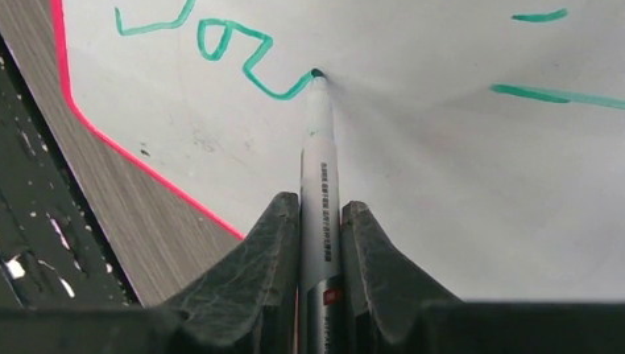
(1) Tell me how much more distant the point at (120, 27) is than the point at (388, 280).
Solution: Seen from the camera, the point at (120, 27) lies further off than the point at (388, 280) by about 13.3cm.
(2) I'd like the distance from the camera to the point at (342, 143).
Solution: The camera sees the point at (342, 143) at a depth of 20.5cm.
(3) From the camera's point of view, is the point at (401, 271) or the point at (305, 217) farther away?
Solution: Comparing the point at (305, 217) with the point at (401, 271), the object at greater depth is the point at (305, 217).
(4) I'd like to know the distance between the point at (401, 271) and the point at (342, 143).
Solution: In the real scene, the point at (401, 271) and the point at (342, 143) are separated by 11.4cm, point to point.
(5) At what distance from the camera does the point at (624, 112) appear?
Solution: The z-distance from the camera to the point at (624, 112) is 13.5cm.
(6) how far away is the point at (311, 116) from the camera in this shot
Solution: The photo places the point at (311, 116) at a depth of 16.3cm.
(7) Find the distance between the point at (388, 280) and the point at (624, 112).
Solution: The real-world distance between the point at (388, 280) and the point at (624, 112) is approximately 8.4cm.
